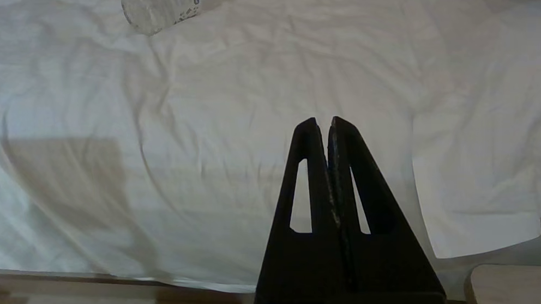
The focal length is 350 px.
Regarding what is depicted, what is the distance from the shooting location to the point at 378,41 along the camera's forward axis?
1.454ft

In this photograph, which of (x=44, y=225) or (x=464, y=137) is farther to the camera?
(x=44, y=225)

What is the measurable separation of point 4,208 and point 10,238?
5.8 centimetres

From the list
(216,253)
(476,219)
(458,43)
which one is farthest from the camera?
(216,253)

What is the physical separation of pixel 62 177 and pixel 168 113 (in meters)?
0.13

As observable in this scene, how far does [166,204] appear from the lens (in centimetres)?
38.8

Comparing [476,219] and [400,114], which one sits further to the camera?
[400,114]

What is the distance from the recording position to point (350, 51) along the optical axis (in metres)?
0.43

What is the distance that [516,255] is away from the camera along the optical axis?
12.41 inches

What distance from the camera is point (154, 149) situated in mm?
378

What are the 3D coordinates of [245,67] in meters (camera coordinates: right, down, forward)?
(-0.029, -0.101, 0.424)

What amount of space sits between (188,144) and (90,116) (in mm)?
117

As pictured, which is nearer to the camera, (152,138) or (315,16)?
(152,138)

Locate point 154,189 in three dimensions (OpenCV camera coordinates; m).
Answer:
(-0.120, 0.040, 0.383)

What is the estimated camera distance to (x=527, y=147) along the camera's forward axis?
10.44 inches

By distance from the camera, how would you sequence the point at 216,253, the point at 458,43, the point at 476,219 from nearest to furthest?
the point at 476,219 → the point at 458,43 → the point at 216,253

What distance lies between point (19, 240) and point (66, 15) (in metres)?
0.33

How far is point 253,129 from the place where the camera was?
14.47 inches

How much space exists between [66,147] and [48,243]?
147 millimetres

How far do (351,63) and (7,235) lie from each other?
46.9 cm

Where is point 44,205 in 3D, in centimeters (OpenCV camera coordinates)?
(-25.2, 5.9, 41.9)

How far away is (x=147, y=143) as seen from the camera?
1.248ft

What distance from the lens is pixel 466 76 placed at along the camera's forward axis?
1.048 feet
